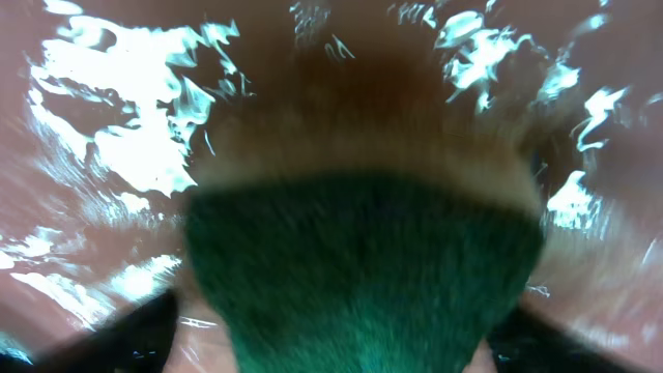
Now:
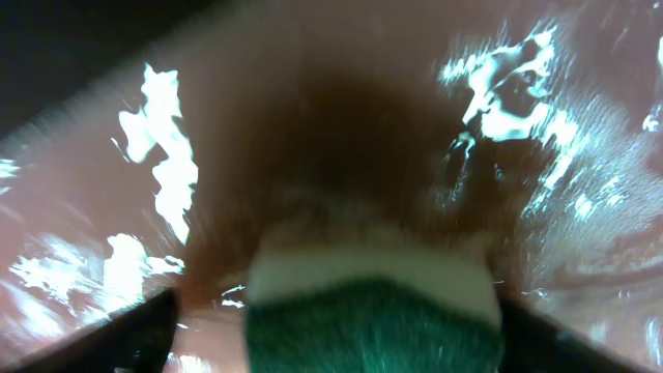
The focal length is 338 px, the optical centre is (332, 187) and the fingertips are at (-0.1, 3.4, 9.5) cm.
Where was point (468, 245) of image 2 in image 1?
[505, 133]
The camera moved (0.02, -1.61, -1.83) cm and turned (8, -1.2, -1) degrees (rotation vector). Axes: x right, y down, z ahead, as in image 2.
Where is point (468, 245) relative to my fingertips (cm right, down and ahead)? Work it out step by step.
Match in image 1: (505, 133)
Lens distortion: small
Corrected for the turn = (505, 133) rotated by (-8, 1.2, 1) degrees = (512, 183)
Parallax in y = 183 - 245 = -62 px
Pixels from centre = 183 - 187 = -4 px
Depth = (focal length · move down - pixels from centre · move ahead) / parallax = (338 · (-1.61) - (-4) · (-1.83)) / (-62) = (-544.18 - 7.32) / (-62) = -551.5 / (-62) = 8.9 cm
Right of the camera = (x - centre x) · depth / focal length = (468 - 332) · 8.9 / 338 = 3.6 cm
Down from the camera = (y - centre y) · depth / focal length = (245 - 187) · 8.9 / 338 = 1.5 cm
Offset = (right, down, depth) - fingertips = (3.6, 1.5, 8.9) - (-0.1, 3.4, 9.5) = (3.7, -1.9, -0.6) cm
Between the fingers? no
